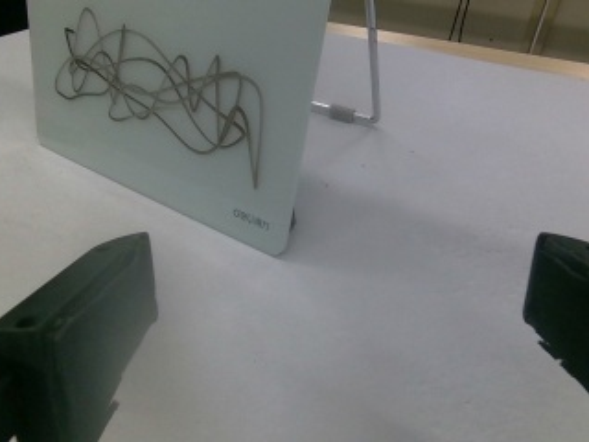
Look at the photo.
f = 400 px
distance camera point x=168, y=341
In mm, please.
Somewhere near 160 mm.
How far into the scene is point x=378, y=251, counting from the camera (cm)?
Close to 19.2 cm.
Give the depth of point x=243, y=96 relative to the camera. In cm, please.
Looks like 17.9 cm.
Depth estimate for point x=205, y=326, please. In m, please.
Its depth is about 0.165 m.
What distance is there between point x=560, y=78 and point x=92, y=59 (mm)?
Straight line: 354 mm.
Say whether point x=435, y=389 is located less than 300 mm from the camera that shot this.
yes
